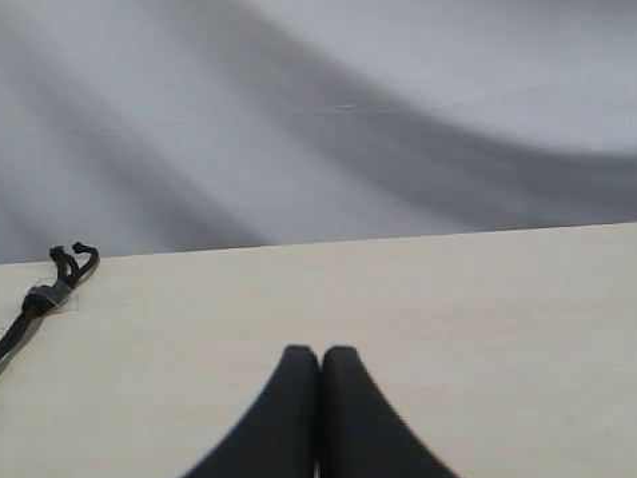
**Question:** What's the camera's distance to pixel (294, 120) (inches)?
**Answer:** 32.3 inches

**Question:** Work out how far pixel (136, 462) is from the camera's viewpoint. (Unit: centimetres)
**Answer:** 42.6 centimetres

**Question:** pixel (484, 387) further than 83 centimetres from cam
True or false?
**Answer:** False

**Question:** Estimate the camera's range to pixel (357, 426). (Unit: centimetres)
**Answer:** 8.8 centimetres

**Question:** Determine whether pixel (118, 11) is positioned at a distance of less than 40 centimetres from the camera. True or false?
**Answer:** False

